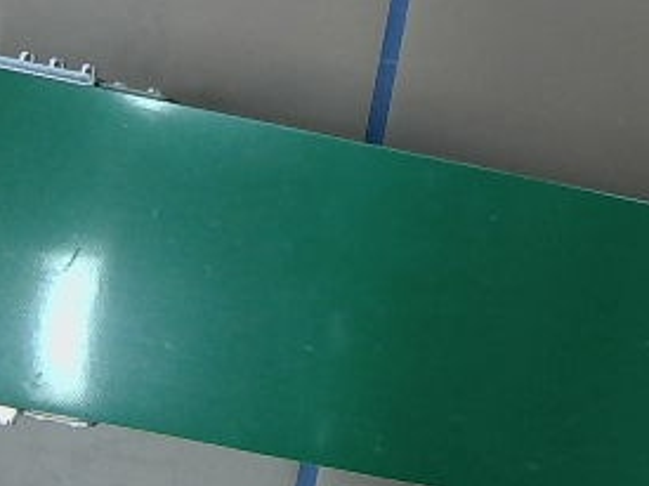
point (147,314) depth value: 518 mm
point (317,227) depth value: 513 mm
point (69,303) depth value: 519 mm
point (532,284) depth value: 509 mm
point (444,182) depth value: 510 mm
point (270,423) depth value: 517 mm
